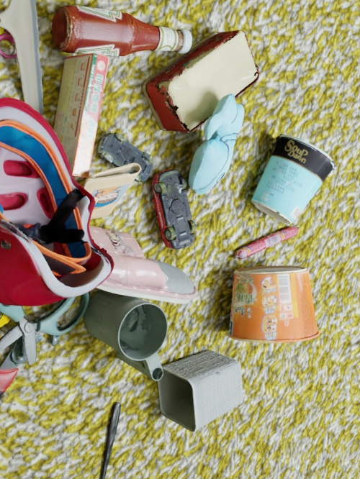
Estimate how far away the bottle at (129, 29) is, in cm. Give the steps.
Edge pixels: (51, 28), (192, 35)
Physical span ~ 19.1 cm
Apparent span = sqrt((192 - 51)**2 + (35 - 28)**2) = 141 px
Focal length ~ 660 px
Distance = focal length * physical span / apparent span = 660 * 19.1 / 141 = 89.4 cm
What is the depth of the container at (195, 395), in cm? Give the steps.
Edge pixels: (158, 391), (244, 391)
Physical span ~ 13.9 cm
Apparent span = 244 - 158 = 86 px
Distance = focal length * physical span / apparent span = 660 * 13.9 / 86 = 106.7 cm
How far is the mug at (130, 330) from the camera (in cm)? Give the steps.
Edge pixels: (83, 320), (162, 370)
Physical span ~ 13.6 cm
Apparent span = sqrt((162 - 83)**2 + (370 - 320)**2) = 93 px
Distance = focal length * physical span / apparent span = 660 * 13.6 / 93 = 96.5 cm
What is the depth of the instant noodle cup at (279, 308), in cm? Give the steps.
Edge pixels: (230, 309), (314, 309)
Physical span ~ 13.9 cm
Apparent span = 314 - 230 = 84 px
Distance = focal length * physical span / apparent span = 660 * 13.9 / 84 = 109.2 cm
